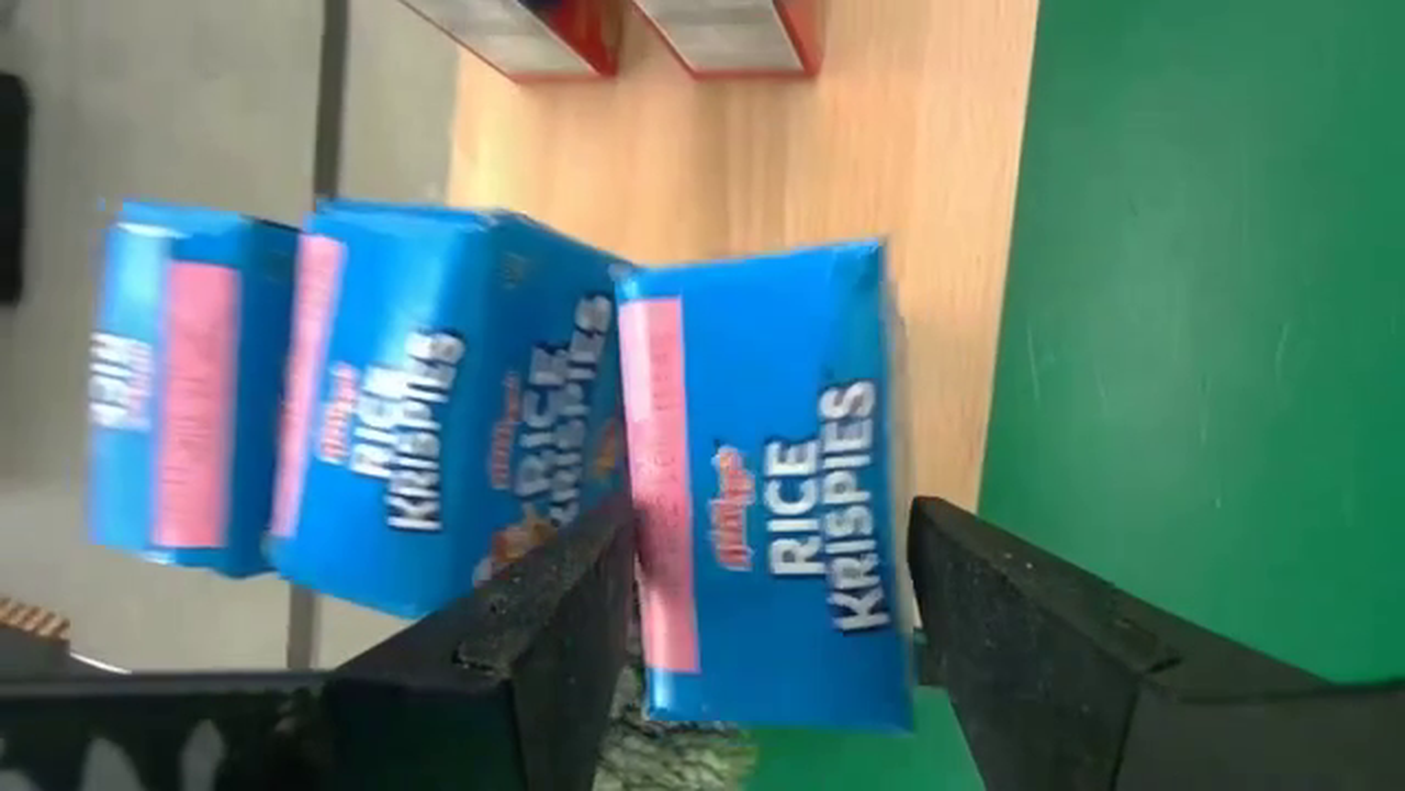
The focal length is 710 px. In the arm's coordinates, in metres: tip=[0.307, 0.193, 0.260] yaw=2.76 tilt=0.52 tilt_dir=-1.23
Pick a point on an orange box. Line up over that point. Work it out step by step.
Orange box: at (734, 36)
Spot straight below the gripper: (774, 526)
Error right in the picture: about -0.032 m
Error up in the picture: about 0.123 m
Picture right, in the arm's axes = (cos(yaw), sin(yaw)) = (cos(2.76), sin(2.76)) = (-0.928, 0.372)
Picture up, in the arm's axes = (-sin(yaw), cos(yaw)) = (-0.372, -0.928)
Move = error right * picture right + error up * picture up = -0.032 * (-0.928, 0.372) + 0.123 * (-0.372, -0.928) = (-0.016, -0.126) m
Target = tip + move = (0.307, 0.193) + (-0.016, -0.126) = (0.291, 0.067) m
Length of the move = sqrt((-0.016)^2 + (-0.126)^2) = 0.127 m
Lined up already (within 0.02 m)? 0.127 >= 0.02, so no
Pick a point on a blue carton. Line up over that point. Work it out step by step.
Blue carton: at (758, 337)
Spot straight below the gripper: (774, 526)
Error right in the picture: about 0.002 m
Error up in the picture: about 0.028 m
Picture right, in the arm's axes = (cos(yaw), sin(yaw)) = (cos(2.76), sin(2.76)) = (-0.928, 0.372)
Picture up, in the arm's axes = (-sin(yaw), cos(yaw)) = (-0.372, -0.928)
Move = error right * picture right + error up * picture up = 0.002 * (-0.928, 0.372) + 0.028 * (-0.372, -0.928) = (-0.012, -0.025) m
Target = tip + move = (0.307, 0.193) + (-0.012, -0.025) = (0.295, 0.168) m
Length of the move = sqrt((-0.012)^2 + (-0.025)^2) = 0.028 m
Lined up already (within 0.02 m)? 0.028 >= 0.02, so no
